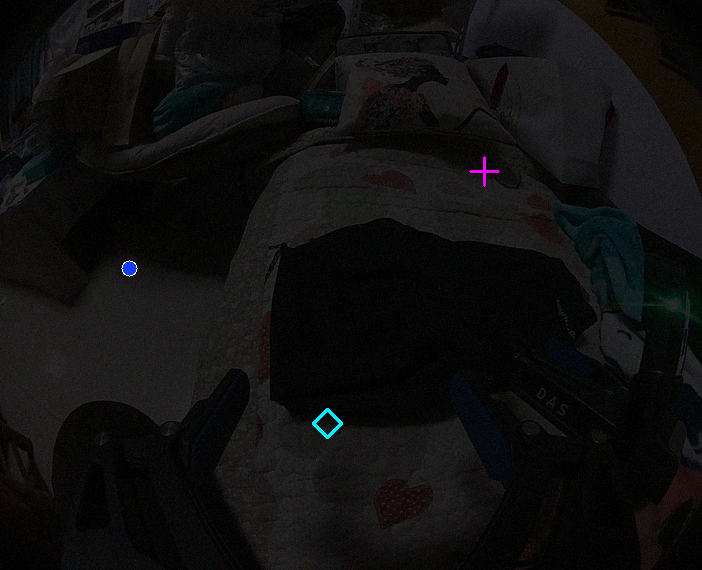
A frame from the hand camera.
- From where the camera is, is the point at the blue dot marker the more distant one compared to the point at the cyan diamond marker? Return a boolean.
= True
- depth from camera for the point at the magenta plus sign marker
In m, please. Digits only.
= 0.514
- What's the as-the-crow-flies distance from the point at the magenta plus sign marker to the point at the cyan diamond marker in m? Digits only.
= 0.595
